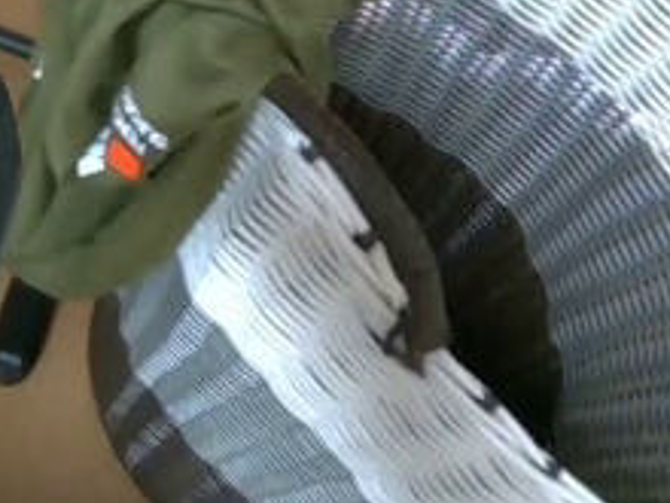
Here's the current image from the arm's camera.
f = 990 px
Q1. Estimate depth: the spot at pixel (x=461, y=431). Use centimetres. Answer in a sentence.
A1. From the viewpoint of this photo, the spot at pixel (x=461, y=431) is 41.5 cm away.

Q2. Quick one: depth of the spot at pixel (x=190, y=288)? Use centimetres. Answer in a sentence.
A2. The distance from the camera to the spot at pixel (x=190, y=288) is 51.1 cm.

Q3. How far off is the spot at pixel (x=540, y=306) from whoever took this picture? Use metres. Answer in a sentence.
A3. From the lens, the spot at pixel (x=540, y=306) is about 0.789 m away.

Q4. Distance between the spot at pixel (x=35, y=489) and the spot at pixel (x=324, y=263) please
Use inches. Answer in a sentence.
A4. The distance from the spot at pixel (x=35, y=489) to the spot at pixel (x=324, y=263) is 16.3 in.

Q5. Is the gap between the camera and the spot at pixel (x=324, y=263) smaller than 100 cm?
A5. yep

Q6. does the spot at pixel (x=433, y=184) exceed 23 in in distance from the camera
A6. yep

